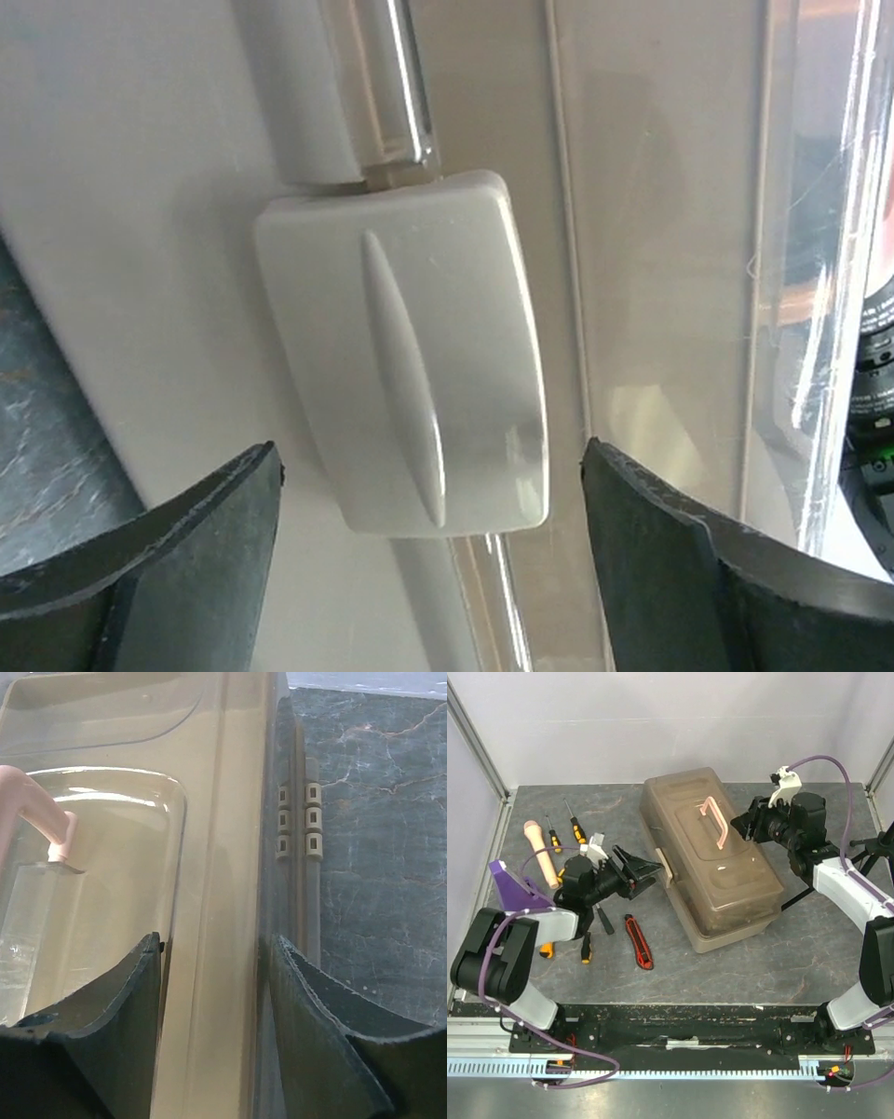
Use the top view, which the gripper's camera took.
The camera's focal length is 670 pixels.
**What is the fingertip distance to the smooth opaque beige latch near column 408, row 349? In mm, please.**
Approx. 25 millimeters

